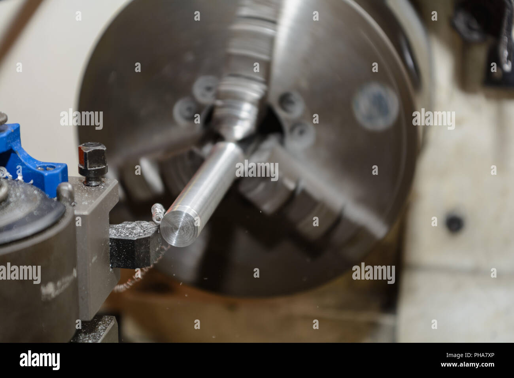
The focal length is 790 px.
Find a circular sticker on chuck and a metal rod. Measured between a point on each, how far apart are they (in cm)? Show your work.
Circular sticker on chuck: at (375, 106), depth ≈ 53.9 cm
Metal rod: at (201, 195), depth ≈ 45.4 cm
Offset across the image ≈ 12.9 cm
Depth offset = 53.9 − 45.4 = 8.5 cm
Straight-line distance = √(offset across the image² + depth offset²) = √(12.9² + 8.5²) = 15.4 cm
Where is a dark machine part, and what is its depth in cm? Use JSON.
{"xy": [135, 244], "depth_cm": 42.4}
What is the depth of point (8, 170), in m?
0.43
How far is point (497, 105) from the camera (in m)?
0.64
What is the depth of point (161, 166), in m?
0.58
